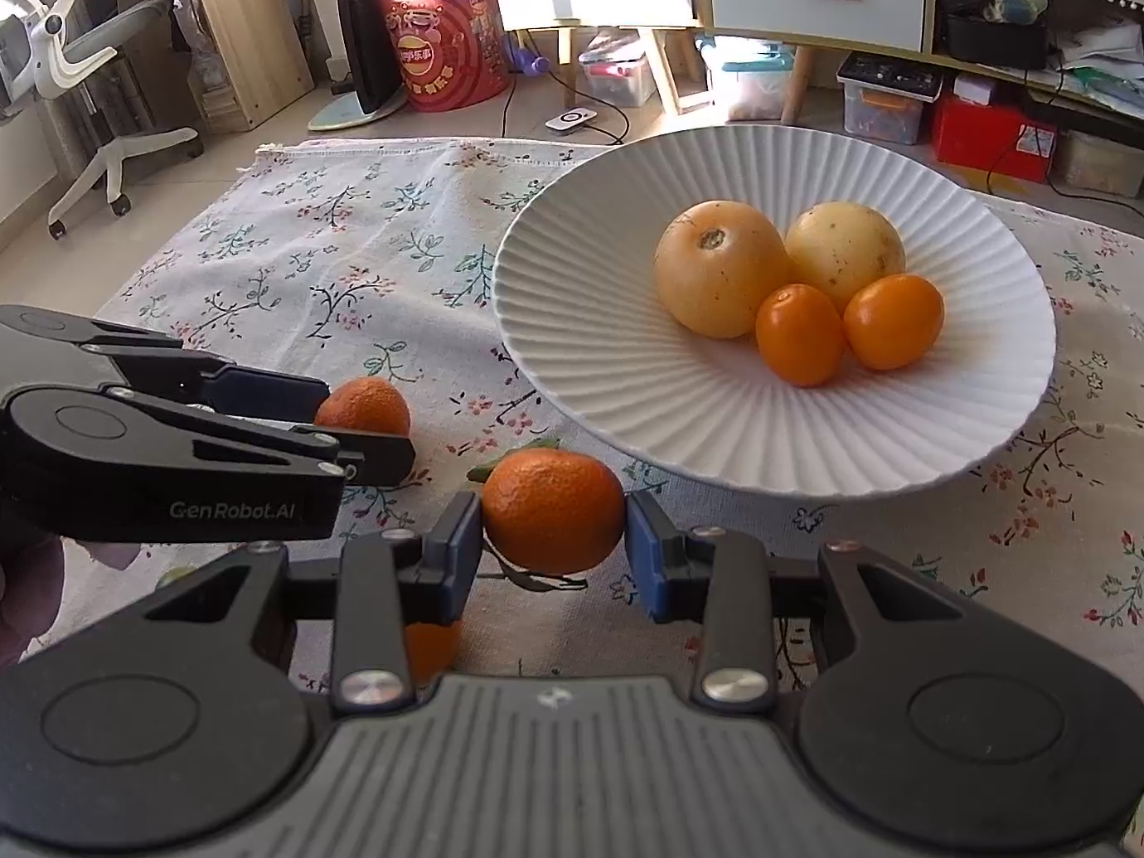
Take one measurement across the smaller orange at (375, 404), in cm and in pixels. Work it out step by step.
Actual size ≈ 3.1 cm
Edge pixels: (326, 399), (409, 409)
Size in pixels = √((409 - 326)² + (409 - 399)²) = 84 px
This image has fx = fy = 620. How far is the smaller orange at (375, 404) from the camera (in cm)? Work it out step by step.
Distance = focal length · actual size / size in pixels = 620 · 3.1 / 84 = 22.9 cm
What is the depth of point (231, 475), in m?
0.12
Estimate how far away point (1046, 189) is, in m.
0.79
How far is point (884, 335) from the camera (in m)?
0.18
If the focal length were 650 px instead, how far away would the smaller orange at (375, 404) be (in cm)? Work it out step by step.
Distance = focal length · actual size / size in pixels = 650 · 3.1 / 84 = 24.0 cm
